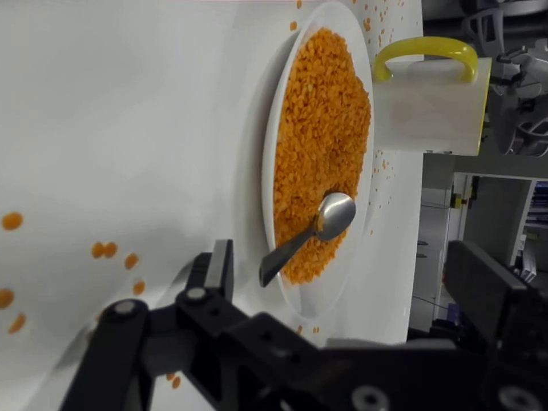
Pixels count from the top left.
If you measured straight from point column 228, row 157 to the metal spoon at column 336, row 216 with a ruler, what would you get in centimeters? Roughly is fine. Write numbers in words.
Twelve centimetres
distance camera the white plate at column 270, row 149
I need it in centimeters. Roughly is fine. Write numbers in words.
Seventeen centimetres
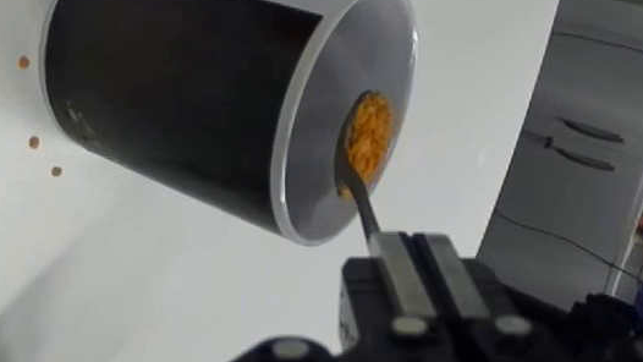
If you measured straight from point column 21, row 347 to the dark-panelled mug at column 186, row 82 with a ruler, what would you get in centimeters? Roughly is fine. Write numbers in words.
Fourteen centimetres
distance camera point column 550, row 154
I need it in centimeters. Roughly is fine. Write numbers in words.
Two hundred fifty-four centimetres
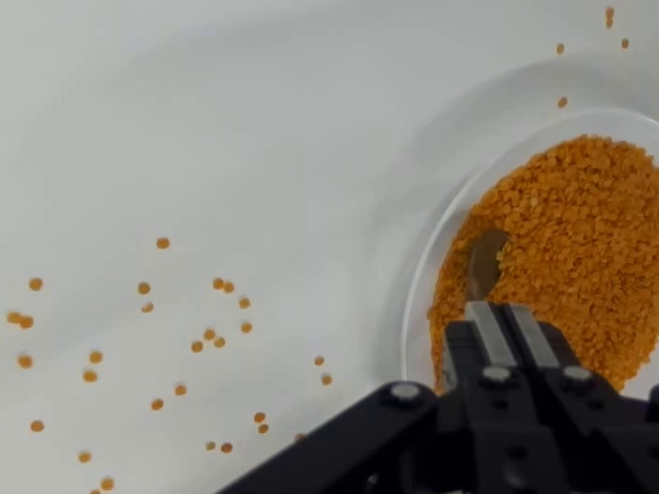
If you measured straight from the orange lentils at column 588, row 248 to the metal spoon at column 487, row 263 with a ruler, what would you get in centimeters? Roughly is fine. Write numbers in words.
Five centimetres
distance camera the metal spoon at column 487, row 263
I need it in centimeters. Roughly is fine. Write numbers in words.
Twenty-eight centimetres
